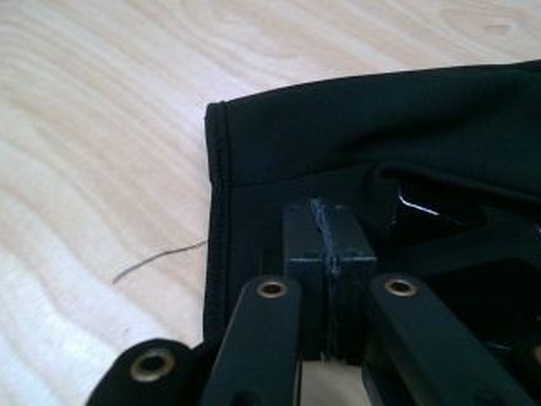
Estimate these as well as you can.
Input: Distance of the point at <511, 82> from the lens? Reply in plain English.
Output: From the lens, the point at <511, 82> is about 11.3 cm away.
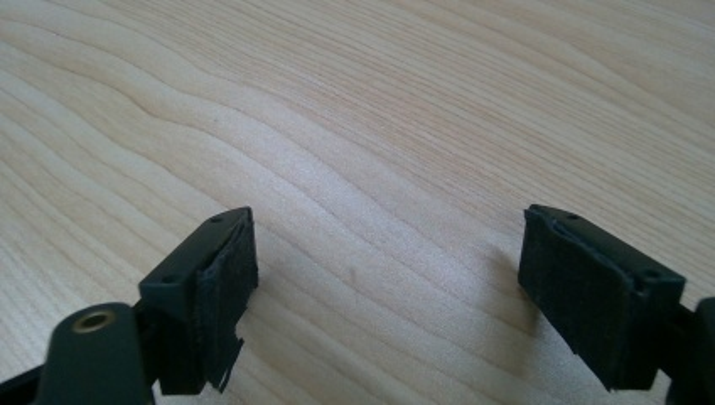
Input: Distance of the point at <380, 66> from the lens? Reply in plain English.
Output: From the lens, the point at <380, 66> is about 14.6 cm away.
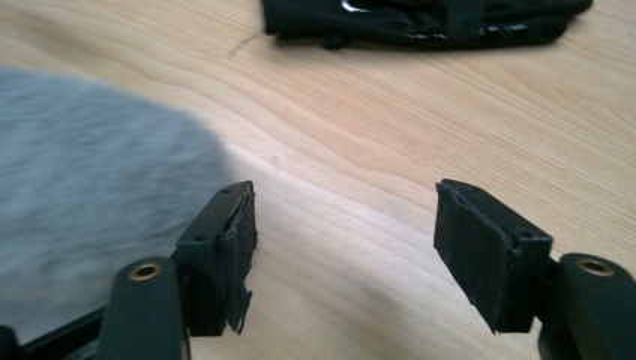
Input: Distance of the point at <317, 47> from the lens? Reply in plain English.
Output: From the lens, the point at <317, 47> is about 20.9 cm away.
